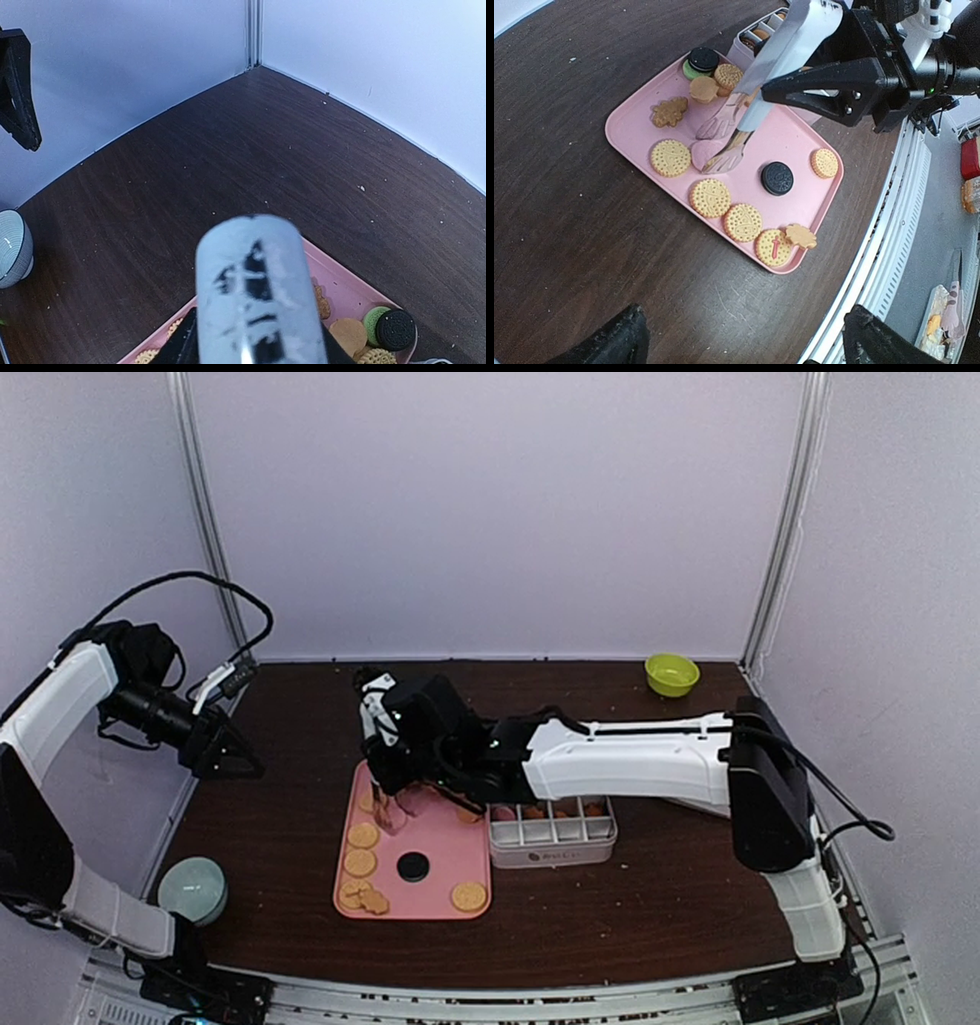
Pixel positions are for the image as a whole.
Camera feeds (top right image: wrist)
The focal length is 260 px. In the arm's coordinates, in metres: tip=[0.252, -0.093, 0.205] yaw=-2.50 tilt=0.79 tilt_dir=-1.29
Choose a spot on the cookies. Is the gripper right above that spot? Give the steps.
Cookies: at (710, 198)
Spot straight below the gripper: (687, 284)
Offset right in the image ≈ 0.021 m
Offset up in the image ≈ 0.102 m
Image right, in the arm's axes = (cos(yaw), sin(yaw)) = (cos(-2.50), sin(-2.50)) = (-0.801, -0.598)
Image up, in the arm's axes = (-sin(yaw), cos(yaw)) = (0.598, -0.801)
Move = offset right × image right + offset up × image up = 0.021 × (-0.801, -0.598) + 0.102 × (0.598, -0.801) = (0.044, -0.094) m
Goal = tip + move = (0.252, -0.093) + (0.044, -0.094) = (0.296, -0.187) m
Distance to move = √(0.044² + (-0.094)²) = 0.104 m
Lined up (within 0.02 m)? 0.104 ≥ 0.02, so no
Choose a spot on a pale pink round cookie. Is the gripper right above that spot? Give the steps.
Pale pink round cookie: at (701, 154)
Spot straight below the gripper: (687, 284)
Offset right in the image ≈ 0.007 m
Offset up in the image ≈ 0.156 m
Image right, in the arm's axes = (cos(yaw), sin(yaw)) = (cos(-2.50), sin(-2.50)) = (-0.801, -0.598)
Image up, in the arm's axes = (-sin(yaw), cos(yaw)) = (0.598, -0.801)
Move = offset right × image right + offset up × image up = 0.007 × (-0.801, -0.598) + 0.156 × (0.598, -0.801) = (0.088, -0.129) m
Goal = tip + move = (0.252, -0.093) + (0.088, -0.129) = (0.340, -0.222) m
Distance to move = √(0.088² + (-0.129)²) = 0.156 m
Lined up (within 0.02 m)? 0.156 ≥ 0.02, so no
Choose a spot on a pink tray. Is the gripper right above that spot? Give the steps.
Pink tray: at (794, 140)
Spot straight below the gripper: (687, 284)
Offset right in the image ≈ 0.146 m
Offset up in the image ≈ 0.208 m
Image right, in the arm's axes = (cos(yaw), sin(yaw)) = (cos(-2.50), sin(-2.50)) = (-0.801, -0.598)
Image up, in the arm's axes = (-sin(yaw), cos(yaw)) = (0.598, -0.801)
Move = offset right × image right + offset up × image up = 0.146 × (-0.801, -0.598) + 0.208 × (0.598, -0.801) = (0.007, -0.254) m
Goal = tip + move = (0.252, -0.093) + (0.007, -0.254) = (0.259, -0.347) m
Distance to move = √(0.007² + (-0.254)²) = 0.254 m
Lined up (within 0.02 m)? 0.254 ≥ 0.02, so no
